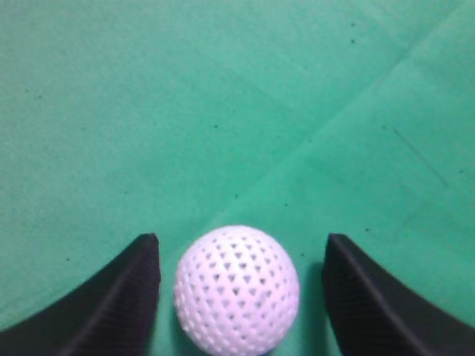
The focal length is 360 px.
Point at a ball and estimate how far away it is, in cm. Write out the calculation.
Pixel: (236, 293)
Opposite edges: (174, 290), (299, 290)
Size in the image = 299 - 174 = 125 px
Physical size: about 3.7 cm
Depth = focal length * physical size / size in the image = 360 * 3.7 / 125 = 10.7 cm
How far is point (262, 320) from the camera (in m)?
0.100
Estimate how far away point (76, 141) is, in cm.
14.4
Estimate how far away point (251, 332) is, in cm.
9.9
